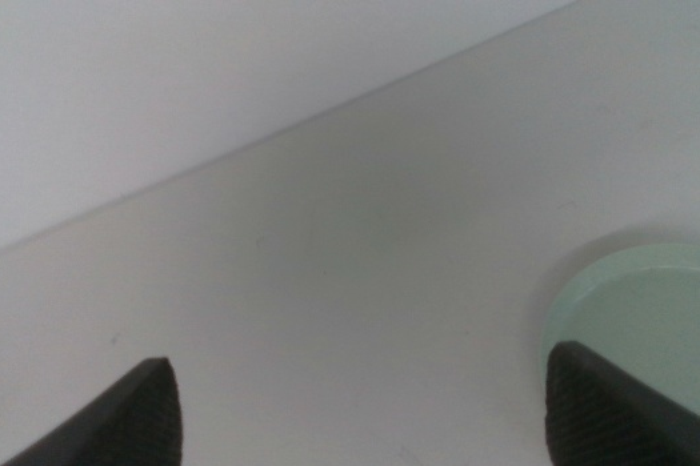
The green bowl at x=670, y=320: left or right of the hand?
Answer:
From the hand's current position, the green bowl at x=670, y=320 is to the right.
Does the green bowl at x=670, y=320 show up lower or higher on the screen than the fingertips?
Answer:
The green bowl at x=670, y=320 is higher in the camera image.
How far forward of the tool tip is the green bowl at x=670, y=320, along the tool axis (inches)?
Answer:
The approach-axis offset between the TCP and the green bowl at x=670, y=320 is 11.3 in.
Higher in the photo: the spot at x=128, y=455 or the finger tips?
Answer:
In the photo, the finger tips appear higher than the spot at x=128, y=455.
